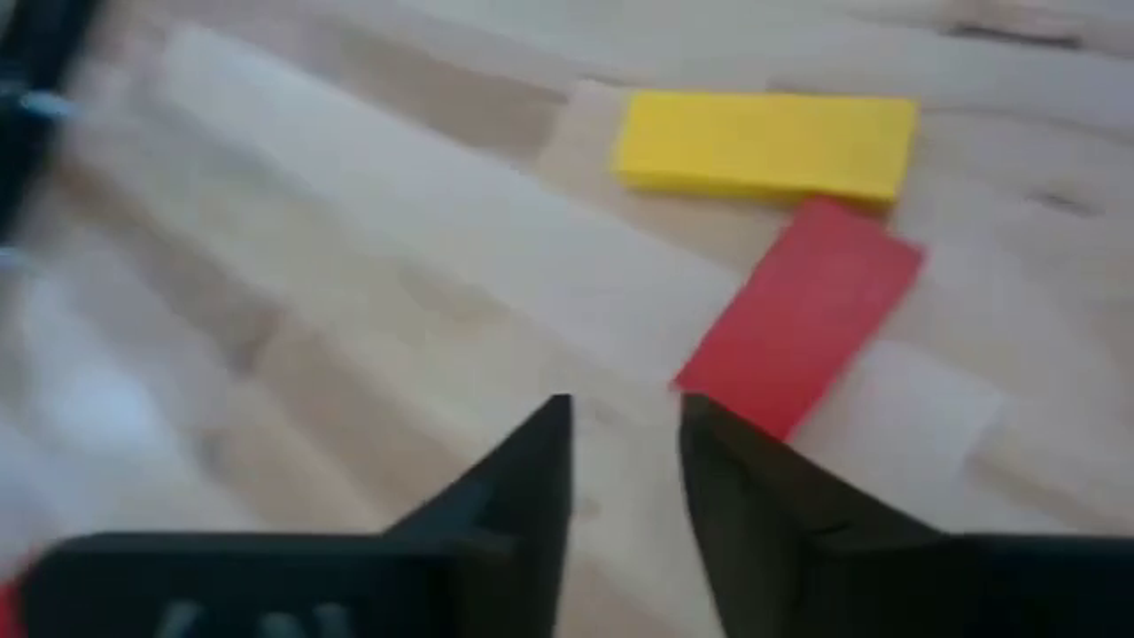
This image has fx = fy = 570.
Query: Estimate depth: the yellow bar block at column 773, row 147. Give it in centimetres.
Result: 15.1 cm
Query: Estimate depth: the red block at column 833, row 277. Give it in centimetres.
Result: 14.0 cm
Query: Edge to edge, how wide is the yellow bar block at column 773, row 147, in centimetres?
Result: 2.7 cm
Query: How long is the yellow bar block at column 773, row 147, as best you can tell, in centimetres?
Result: 7.6 cm
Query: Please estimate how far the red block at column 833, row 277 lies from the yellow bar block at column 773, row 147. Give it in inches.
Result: 1.5 in
